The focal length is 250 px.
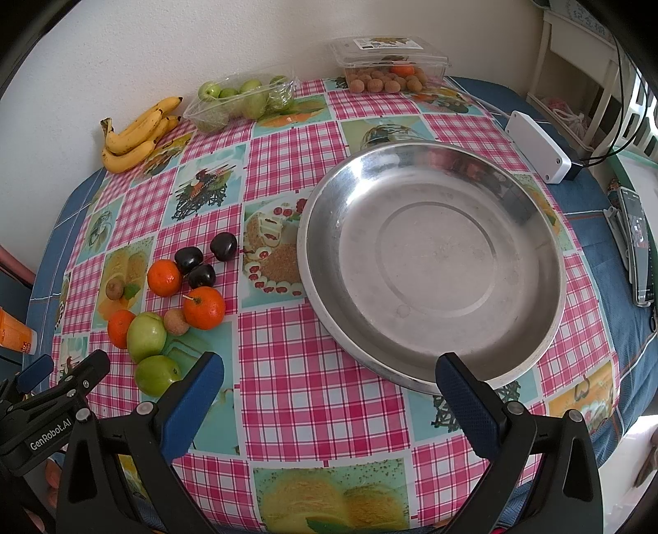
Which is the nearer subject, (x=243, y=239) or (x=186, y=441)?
(x=186, y=441)

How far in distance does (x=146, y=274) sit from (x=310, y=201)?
20.7 centimetres

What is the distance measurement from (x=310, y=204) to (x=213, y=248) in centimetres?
9.7

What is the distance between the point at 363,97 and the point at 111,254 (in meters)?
0.45

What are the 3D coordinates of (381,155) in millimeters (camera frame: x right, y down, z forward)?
(52, -123, 219)

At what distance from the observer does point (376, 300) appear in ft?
0.63

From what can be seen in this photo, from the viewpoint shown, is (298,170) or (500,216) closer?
(500,216)

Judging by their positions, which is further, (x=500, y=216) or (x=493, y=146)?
(x=493, y=146)

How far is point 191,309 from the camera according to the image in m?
0.18

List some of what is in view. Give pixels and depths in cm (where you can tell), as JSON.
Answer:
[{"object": "tablecloth", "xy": [296, 390], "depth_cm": 17.2}, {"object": "white box", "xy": [539, 146]}]

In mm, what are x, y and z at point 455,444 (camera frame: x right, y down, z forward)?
(92, 116, 137)

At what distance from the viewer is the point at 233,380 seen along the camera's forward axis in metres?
0.18

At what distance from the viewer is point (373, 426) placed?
0.506 feet

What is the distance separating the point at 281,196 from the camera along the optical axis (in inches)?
9.72

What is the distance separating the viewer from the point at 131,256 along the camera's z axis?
0.25 metres

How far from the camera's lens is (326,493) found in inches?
5.27

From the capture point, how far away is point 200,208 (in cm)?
26.1

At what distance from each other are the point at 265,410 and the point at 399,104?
41.2 cm
